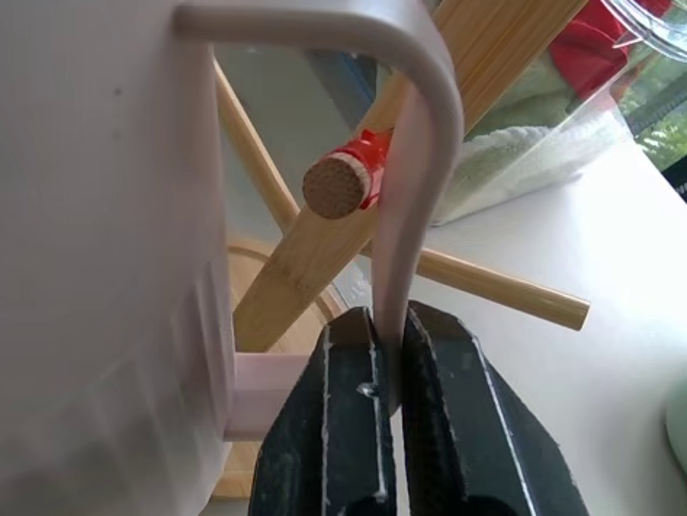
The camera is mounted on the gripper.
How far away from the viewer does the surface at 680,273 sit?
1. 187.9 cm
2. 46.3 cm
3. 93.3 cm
2.
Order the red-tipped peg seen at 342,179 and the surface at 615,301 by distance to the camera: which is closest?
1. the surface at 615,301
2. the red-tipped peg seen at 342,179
2.
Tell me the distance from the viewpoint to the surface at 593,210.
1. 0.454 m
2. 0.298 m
1.
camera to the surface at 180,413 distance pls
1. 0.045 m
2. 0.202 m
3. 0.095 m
3.
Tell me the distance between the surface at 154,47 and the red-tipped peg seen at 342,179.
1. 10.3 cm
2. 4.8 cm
2.
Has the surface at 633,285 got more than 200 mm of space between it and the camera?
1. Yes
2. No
1.
